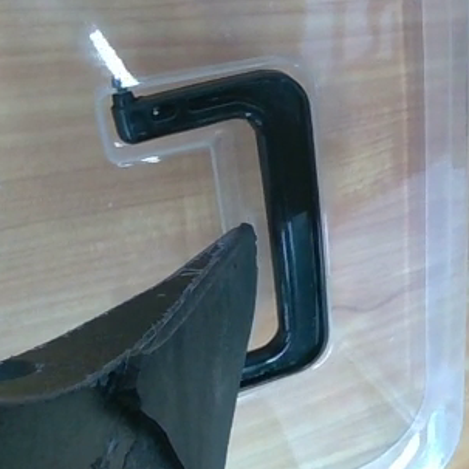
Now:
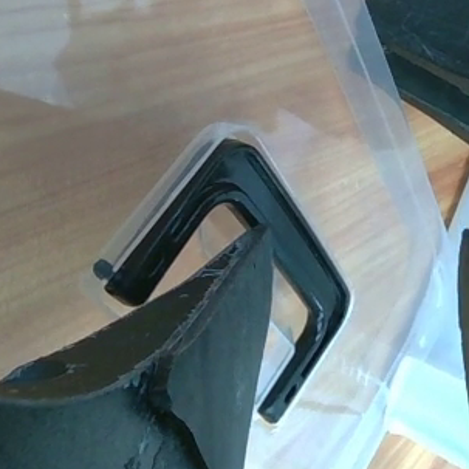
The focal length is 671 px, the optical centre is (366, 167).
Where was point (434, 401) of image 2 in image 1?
out of view
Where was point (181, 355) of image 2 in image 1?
on the gripper
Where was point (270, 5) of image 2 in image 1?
[453, 10]
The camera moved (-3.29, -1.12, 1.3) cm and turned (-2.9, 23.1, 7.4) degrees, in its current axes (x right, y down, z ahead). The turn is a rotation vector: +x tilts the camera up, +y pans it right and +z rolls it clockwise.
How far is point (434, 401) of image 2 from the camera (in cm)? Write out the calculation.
In image 1: out of view, so can't triangulate
Depth ≈ 26.5 cm
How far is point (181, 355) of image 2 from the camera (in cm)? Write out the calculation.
In image 1: it moves with the camera, so can't triangulate
Depth ≈ 7.9 cm
